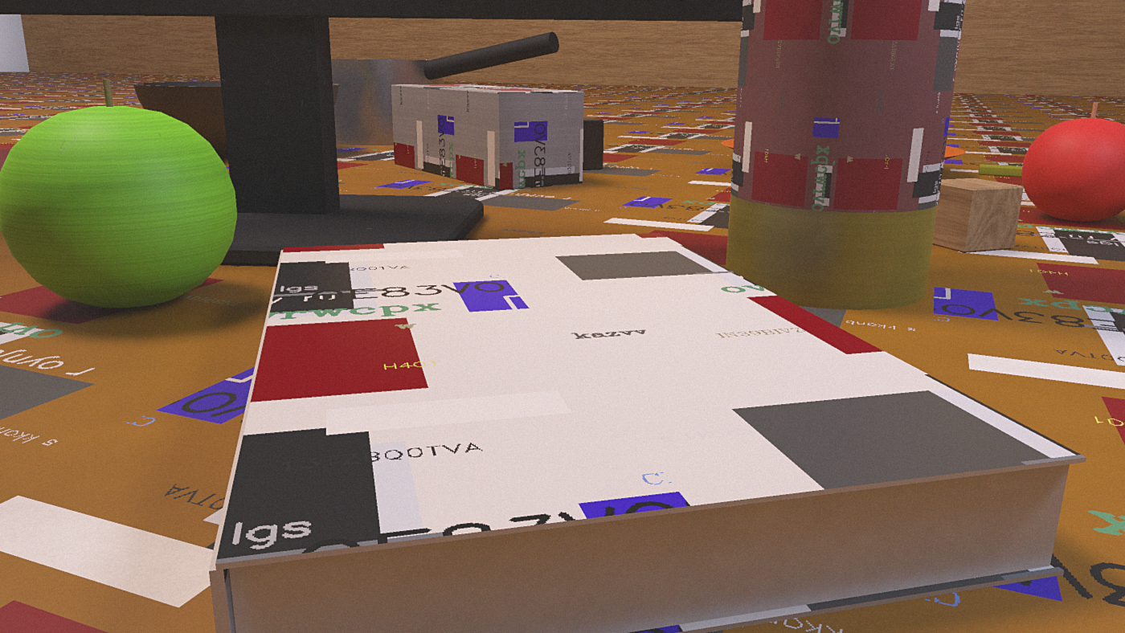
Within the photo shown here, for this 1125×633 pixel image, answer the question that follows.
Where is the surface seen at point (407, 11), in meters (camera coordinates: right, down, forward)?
(-0.081, -0.160, 0.456)

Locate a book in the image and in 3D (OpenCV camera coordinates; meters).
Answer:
(599,451), at (0.007, 0.026, 0.165)

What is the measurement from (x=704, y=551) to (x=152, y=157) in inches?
10.10

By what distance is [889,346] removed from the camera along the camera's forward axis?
31.0cm

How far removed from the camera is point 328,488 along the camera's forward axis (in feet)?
0.490

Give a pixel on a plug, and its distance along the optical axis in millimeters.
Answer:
(1000,170), 791 millimeters

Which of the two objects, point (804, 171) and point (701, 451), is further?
point (804, 171)

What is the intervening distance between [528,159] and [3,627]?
1.825 feet

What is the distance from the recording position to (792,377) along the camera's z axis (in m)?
0.204

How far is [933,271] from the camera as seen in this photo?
0.423 m

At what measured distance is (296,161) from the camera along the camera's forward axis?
1.613ft

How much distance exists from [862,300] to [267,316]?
0.232 meters

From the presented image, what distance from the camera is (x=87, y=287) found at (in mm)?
317

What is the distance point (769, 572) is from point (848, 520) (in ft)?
0.056

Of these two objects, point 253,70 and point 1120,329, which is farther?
point 253,70

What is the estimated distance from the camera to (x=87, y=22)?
15.323ft

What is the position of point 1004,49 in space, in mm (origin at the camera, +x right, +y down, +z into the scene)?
(1559, -943, 3073)

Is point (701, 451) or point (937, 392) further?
point (937, 392)

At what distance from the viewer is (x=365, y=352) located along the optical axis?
219 mm
